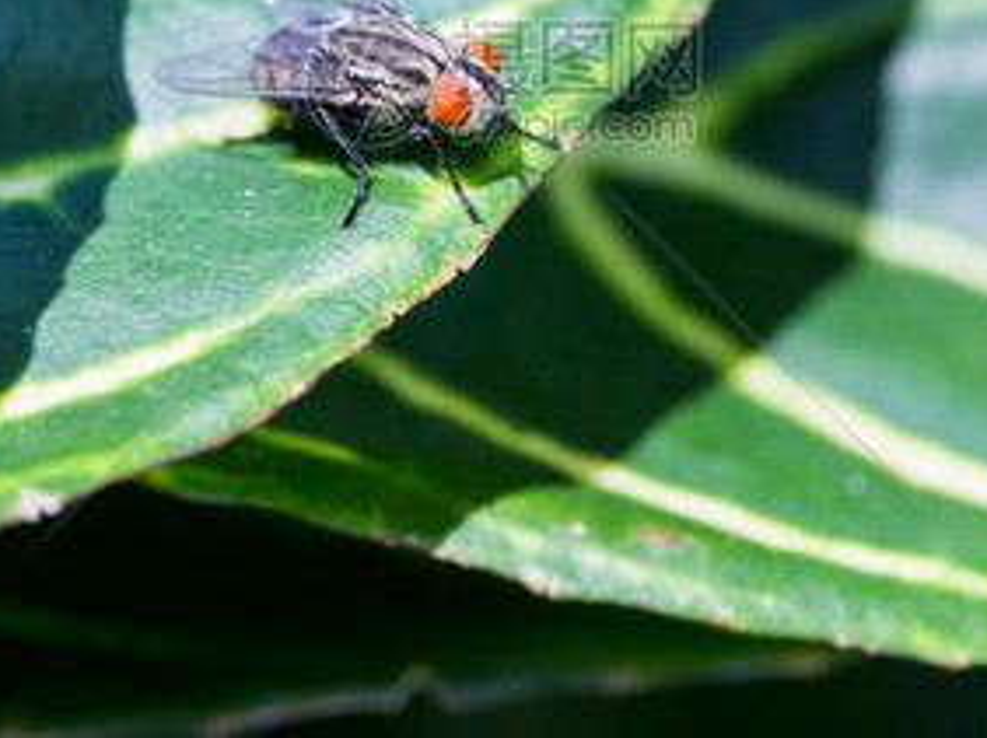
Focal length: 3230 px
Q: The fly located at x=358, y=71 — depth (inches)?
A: Maybe 3.9 inches.
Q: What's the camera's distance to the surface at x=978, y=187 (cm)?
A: Estimated at 10.9 centimeters.
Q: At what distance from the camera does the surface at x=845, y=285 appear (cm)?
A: Roughly 10.5 centimeters.
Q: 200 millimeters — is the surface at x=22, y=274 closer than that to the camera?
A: yes
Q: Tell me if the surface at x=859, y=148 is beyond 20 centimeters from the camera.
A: no
